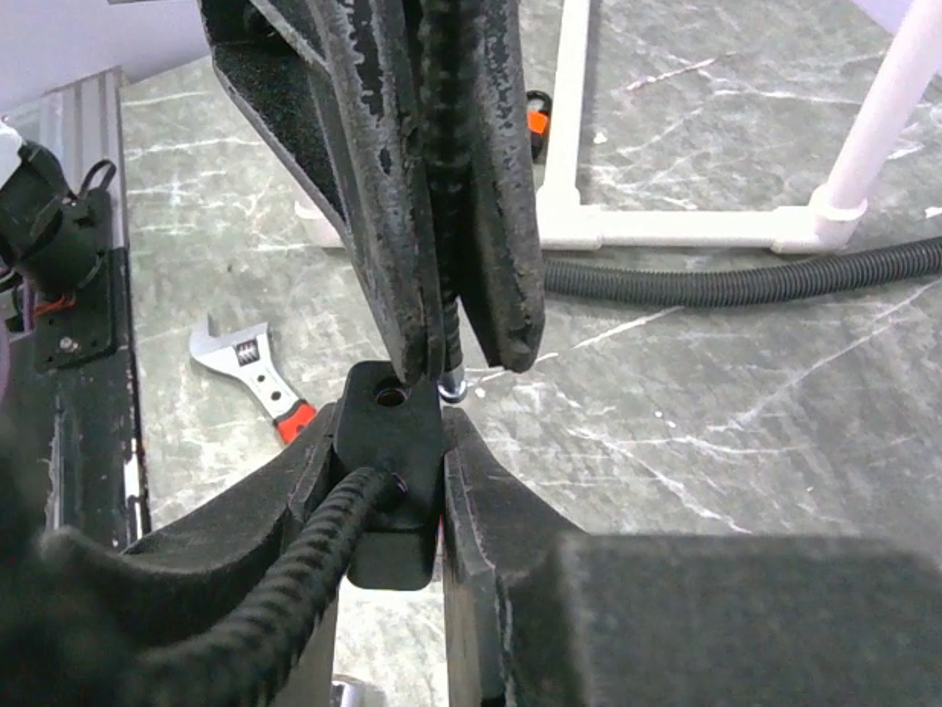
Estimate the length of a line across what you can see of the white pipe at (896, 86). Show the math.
True size ≈ 2.6 cm
Opposite edges: (876, 76), (920, 99)
Size in the image = √((920 - 876)² + (99 - 76)²) = 50 px
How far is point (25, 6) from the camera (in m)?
0.683
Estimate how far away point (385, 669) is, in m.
0.398
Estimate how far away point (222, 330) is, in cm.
54.9
